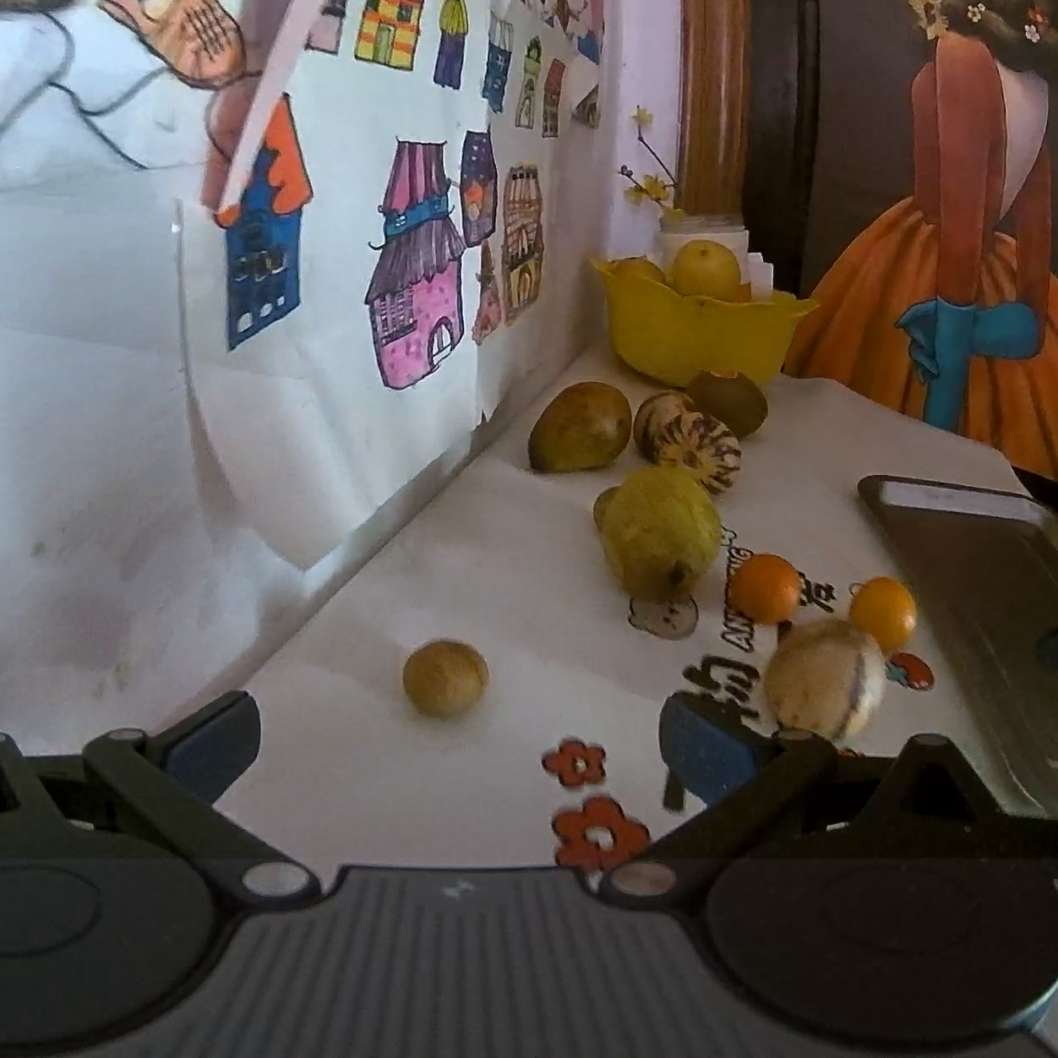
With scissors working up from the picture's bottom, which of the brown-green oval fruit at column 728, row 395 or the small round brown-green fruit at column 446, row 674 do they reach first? the small round brown-green fruit
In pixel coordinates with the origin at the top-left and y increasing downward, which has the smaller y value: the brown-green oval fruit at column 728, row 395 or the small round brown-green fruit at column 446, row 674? the brown-green oval fruit
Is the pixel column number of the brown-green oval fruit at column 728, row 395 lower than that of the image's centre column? no
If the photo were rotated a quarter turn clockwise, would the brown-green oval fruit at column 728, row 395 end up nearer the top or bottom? bottom
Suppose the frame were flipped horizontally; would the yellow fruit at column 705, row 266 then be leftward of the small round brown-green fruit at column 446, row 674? yes
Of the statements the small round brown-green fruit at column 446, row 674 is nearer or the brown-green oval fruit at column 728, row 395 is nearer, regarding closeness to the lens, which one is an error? the brown-green oval fruit is nearer
